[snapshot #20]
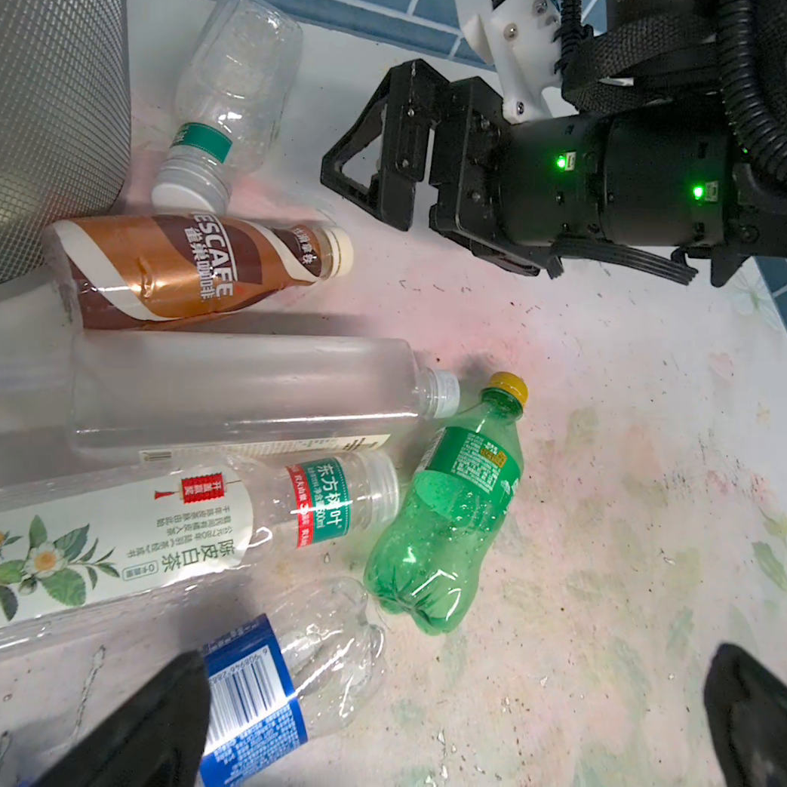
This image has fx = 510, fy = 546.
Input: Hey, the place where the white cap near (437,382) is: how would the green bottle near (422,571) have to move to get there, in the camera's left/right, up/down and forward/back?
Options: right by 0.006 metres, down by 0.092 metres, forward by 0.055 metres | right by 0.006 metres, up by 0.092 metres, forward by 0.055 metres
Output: right by 0.006 metres, up by 0.092 metres, forward by 0.055 metres
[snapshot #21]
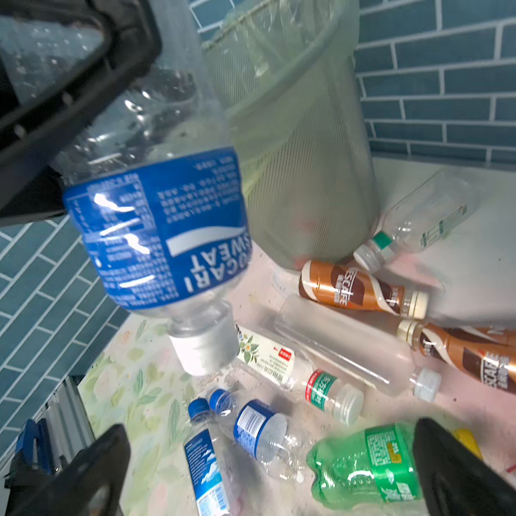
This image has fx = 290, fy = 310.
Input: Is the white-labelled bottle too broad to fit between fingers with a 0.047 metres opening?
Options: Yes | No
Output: Yes
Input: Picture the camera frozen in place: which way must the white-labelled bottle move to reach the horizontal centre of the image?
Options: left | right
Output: left
